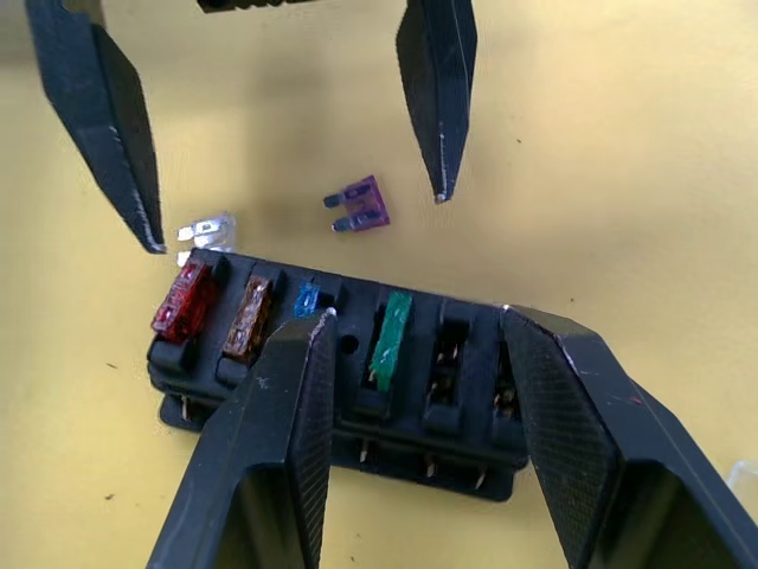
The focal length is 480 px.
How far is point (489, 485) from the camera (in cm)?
11.5
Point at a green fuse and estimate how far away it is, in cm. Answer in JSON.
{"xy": [391, 337], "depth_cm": 11.1}
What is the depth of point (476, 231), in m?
0.156
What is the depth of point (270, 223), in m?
0.156
